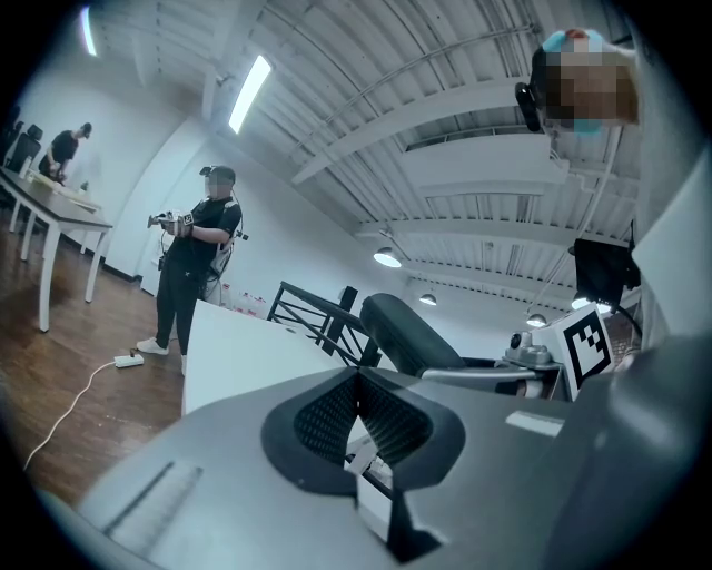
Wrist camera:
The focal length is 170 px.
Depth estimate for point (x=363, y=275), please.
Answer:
About 421.7 cm.
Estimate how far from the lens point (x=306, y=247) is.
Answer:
About 311.6 cm.
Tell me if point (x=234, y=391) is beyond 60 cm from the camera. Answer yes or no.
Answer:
No.
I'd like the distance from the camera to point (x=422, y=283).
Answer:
About 533.7 cm.
